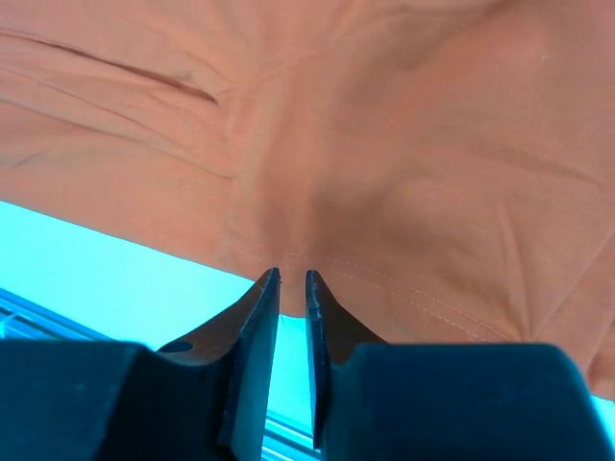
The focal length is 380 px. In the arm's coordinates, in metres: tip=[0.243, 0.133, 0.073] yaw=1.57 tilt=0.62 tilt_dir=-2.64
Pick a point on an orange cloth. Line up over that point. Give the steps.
Orange cloth: pixel (413, 149)
Where the gripper would land: (325, 239)
Gap right in the image ≈ 0.039 m
Gap up in the image ≈ 0.047 m
Image right, in the arm's axes = (cos(yaw), sin(yaw)) = (cos(1.57), sin(1.57)) = (0.001, 1.000)
Image up, in the arm's axes = (-sin(yaw), cos(yaw)) = (-1.000, 0.001)
Move = gap right * image right + gap up * image up = 0.039 * (0.001, 1.000) + 0.047 * (-1.000, 0.001) = (-0.047, 0.039) m
Goal = tip + move = (0.243, 0.133) + (-0.047, 0.039) = (0.196, 0.172) m
Length of the move = sqrt((-0.047)^2 + 0.039^2) = 0.061 m
Lined up before moving (within 0.02 m)? 0.061 >= 0.02, so no
